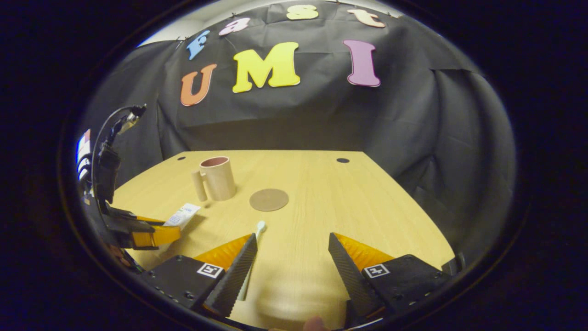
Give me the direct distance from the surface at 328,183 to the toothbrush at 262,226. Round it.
25 centimeters
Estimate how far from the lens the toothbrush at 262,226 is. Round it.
26 centimeters
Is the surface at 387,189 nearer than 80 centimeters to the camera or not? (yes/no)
yes
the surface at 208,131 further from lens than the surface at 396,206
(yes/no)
yes
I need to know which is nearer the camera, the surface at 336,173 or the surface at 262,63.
the surface at 336,173
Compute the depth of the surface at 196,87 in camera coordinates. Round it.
67 centimeters
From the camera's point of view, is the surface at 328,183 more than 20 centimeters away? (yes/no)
yes
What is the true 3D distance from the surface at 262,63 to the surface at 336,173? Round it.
73 centimeters
